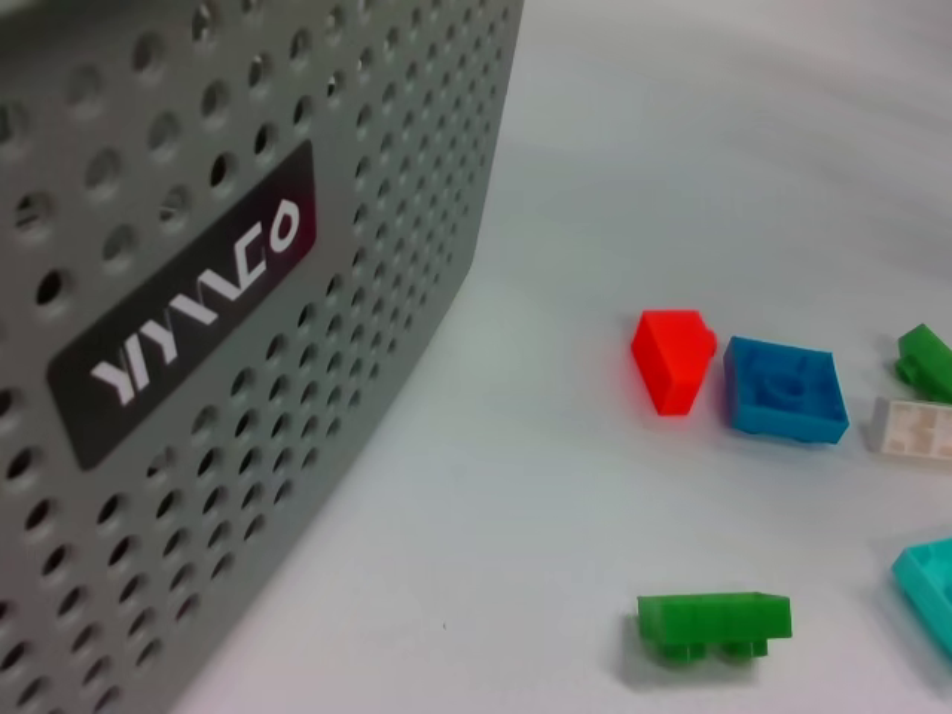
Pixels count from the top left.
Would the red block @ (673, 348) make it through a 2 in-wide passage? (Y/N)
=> Y
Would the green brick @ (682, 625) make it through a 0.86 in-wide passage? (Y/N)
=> Y
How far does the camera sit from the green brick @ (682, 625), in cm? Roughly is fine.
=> ~21 cm
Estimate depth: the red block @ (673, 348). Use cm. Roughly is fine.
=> ~28 cm
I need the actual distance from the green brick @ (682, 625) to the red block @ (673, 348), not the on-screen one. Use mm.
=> ~95 mm
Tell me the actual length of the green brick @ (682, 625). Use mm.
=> ~34 mm
